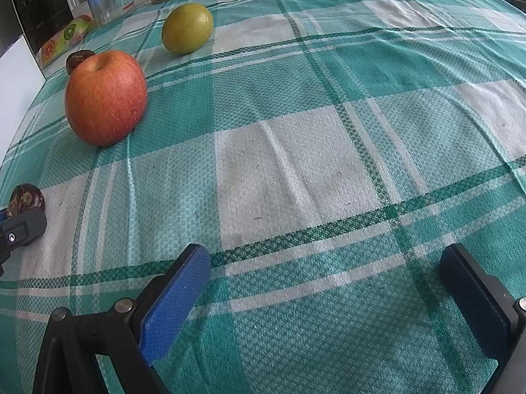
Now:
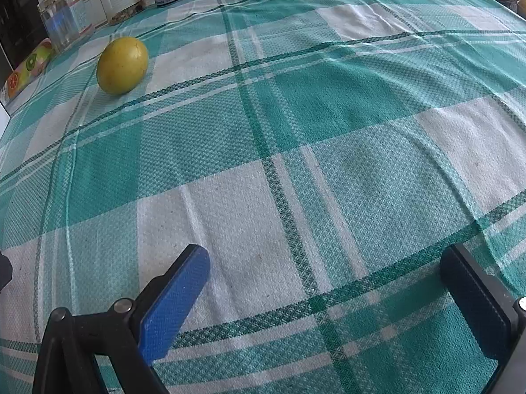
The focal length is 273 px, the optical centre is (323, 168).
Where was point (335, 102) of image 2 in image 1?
[389, 71]
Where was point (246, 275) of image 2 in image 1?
[328, 188]
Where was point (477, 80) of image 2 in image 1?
[501, 67]
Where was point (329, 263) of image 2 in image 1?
[398, 181]
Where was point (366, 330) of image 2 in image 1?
[431, 235]
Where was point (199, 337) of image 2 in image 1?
[281, 243]
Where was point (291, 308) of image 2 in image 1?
[369, 215]
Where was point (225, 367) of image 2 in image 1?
[307, 270]
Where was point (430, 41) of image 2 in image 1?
[461, 34]
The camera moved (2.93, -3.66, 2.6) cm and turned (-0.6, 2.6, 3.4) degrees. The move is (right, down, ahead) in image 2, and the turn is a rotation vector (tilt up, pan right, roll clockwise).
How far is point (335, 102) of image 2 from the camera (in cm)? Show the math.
Match in image 1: (389, 71)
Lens distortion: too large to triangulate
Depth by eye ≈ 16.7 cm
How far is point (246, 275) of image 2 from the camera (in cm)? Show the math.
Match in image 1: (328, 188)
Lens distortion: too large to triangulate
Depth by eye ≈ 10.5 cm
